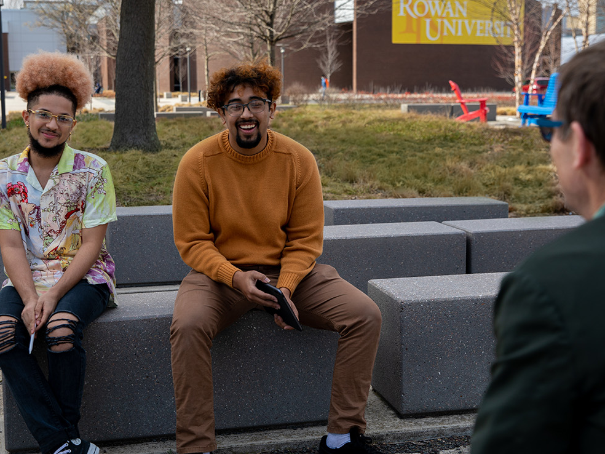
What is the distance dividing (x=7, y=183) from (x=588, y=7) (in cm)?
2010

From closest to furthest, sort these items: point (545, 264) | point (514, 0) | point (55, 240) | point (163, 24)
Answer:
point (545, 264) → point (55, 240) → point (514, 0) → point (163, 24)

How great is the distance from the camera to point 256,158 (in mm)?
3722

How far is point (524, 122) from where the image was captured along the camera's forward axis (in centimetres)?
2089

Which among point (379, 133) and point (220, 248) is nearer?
point (220, 248)

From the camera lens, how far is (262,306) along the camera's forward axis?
3536 mm

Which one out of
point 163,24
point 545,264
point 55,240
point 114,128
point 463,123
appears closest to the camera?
point 545,264

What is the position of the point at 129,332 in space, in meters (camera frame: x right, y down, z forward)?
(-0.77, 0.47, 3.50)

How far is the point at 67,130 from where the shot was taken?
3.63 m

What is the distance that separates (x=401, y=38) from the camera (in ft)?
160

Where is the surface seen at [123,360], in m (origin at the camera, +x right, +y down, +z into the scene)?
(-0.81, 0.60, 3.52)

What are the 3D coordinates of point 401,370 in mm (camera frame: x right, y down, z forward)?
(474, 689, 3732)

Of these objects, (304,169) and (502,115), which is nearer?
(304,169)

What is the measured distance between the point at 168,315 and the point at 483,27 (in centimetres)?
4979

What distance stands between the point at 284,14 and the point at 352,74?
23968mm

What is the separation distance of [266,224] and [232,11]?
24.0 meters

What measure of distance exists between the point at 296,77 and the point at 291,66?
2.61 ft

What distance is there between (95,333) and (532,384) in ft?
8.72

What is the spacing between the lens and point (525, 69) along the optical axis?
40760 mm

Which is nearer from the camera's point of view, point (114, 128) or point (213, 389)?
point (213, 389)

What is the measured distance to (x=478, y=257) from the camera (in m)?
5.74

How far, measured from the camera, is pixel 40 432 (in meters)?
3.17

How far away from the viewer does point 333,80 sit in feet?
162
